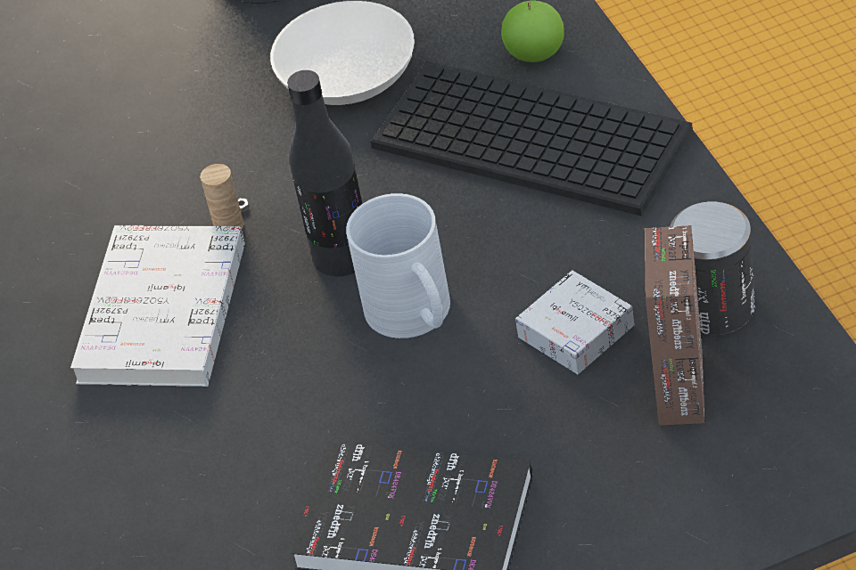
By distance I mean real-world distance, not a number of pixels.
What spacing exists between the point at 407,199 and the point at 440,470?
0.914ft

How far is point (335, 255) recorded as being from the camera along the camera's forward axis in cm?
252.9

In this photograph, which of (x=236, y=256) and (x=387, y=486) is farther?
(x=236, y=256)

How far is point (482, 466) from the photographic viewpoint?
2329mm

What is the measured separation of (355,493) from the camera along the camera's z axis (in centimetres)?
232.7

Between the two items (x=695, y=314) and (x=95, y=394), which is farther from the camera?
(x=95, y=394)

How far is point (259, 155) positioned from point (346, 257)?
0.691ft

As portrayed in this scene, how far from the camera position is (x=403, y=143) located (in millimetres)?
2650

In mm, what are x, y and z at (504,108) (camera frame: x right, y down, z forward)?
(78, -181, 2665)

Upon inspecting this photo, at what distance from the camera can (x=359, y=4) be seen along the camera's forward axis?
277.6 cm

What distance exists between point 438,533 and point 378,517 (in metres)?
0.06

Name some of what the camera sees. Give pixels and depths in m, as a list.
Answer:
- mug [399, 265]: 2.411 m
- cylinder [221, 196]: 2.571 m

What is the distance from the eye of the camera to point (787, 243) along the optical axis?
3646 millimetres

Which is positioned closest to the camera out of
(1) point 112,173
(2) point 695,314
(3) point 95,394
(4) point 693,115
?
(2) point 695,314

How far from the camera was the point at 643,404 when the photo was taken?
2.38 metres

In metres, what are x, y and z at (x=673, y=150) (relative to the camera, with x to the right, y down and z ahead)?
(0.244, -0.134, 2.592)

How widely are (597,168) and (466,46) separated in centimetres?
26.0

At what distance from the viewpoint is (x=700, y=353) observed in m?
2.35
